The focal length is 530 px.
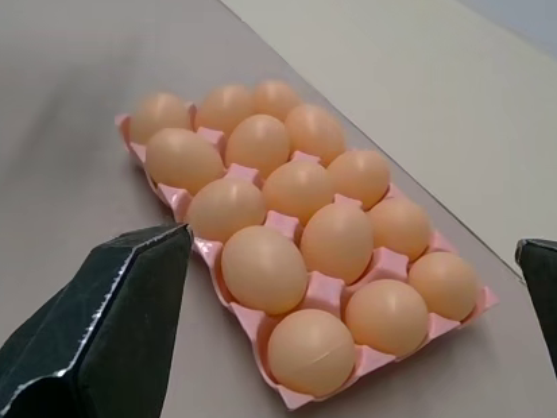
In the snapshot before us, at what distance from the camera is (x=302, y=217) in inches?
11.85

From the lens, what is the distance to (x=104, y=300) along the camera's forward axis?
0.067m

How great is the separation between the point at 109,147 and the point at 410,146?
237 mm

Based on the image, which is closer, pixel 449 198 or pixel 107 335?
pixel 107 335

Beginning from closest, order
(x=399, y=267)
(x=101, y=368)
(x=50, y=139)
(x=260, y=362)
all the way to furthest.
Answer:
1. (x=101, y=368)
2. (x=260, y=362)
3. (x=399, y=267)
4. (x=50, y=139)

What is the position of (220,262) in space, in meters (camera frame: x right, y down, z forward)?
(-0.029, 0.027, 0.272)

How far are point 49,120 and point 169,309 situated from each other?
34.1cm

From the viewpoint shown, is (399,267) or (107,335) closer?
(107,335)

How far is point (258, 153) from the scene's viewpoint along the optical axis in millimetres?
336

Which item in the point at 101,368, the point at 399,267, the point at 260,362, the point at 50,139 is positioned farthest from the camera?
the point at 50,139

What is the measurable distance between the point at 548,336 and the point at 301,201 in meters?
0.217

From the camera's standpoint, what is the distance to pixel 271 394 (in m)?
0.255

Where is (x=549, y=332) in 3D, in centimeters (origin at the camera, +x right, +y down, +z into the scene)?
(4.7, 2.1, 8.9)

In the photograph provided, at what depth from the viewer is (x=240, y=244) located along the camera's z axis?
0.872ft

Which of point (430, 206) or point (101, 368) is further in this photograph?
point (430, 206)

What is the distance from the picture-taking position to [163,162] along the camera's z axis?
1.036 feet

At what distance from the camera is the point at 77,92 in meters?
0.421

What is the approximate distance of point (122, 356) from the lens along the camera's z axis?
6.8 cm

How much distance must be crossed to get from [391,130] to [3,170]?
298mm

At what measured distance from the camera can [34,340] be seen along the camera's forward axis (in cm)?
6.2

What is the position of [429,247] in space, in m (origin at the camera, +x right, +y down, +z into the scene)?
(0.089, 0.023, 0.308)

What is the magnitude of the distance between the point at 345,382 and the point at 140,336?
7.15 inches

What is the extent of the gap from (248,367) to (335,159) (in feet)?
0.505
